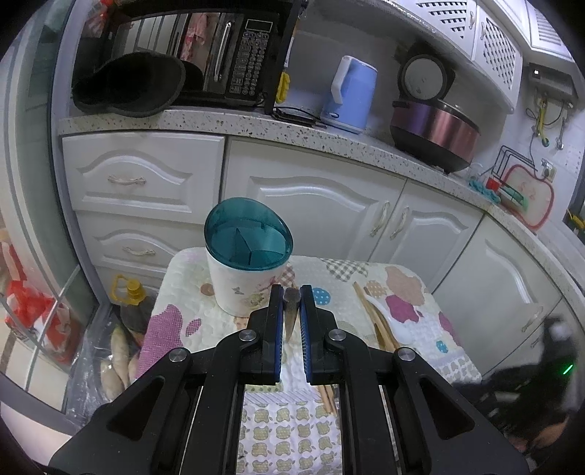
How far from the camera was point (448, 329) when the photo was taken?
1.236ft

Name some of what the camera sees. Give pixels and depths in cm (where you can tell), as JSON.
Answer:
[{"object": "dark-handled utensil", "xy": [291, 314], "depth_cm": 11.1}, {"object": "oil bottle", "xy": [132, 303], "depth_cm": 46.8}, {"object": "patterned cloth", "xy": [421, 329], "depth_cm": 37.0}, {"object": "blue kettle", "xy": [351, 95], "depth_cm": 56.3}, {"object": "teal lid", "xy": [245, 256], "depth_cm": 33.8}, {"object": "microwave", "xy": [205, 55]}]

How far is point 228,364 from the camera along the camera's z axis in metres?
0.07

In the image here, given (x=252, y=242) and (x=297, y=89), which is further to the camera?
(x=297, y=89)

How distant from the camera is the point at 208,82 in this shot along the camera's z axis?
0.40 m

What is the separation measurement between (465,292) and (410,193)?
0.52m

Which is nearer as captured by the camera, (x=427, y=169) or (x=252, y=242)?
(x=252, y=242)

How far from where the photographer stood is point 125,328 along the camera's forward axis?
0.61m

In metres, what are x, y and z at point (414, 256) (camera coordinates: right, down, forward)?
(0.424, 0.060, 0.675)

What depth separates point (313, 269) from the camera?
0.45m

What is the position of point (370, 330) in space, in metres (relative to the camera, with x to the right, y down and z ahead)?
(0.144, 0.160, 0.354)

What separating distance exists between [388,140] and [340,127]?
358 mm

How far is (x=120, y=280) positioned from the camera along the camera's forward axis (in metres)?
0.48

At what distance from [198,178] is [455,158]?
70.9cm

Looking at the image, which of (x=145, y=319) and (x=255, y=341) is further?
(x=145, y=319)

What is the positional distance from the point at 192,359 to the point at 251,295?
0.22m

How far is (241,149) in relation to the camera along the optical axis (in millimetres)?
426

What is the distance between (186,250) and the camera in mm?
418
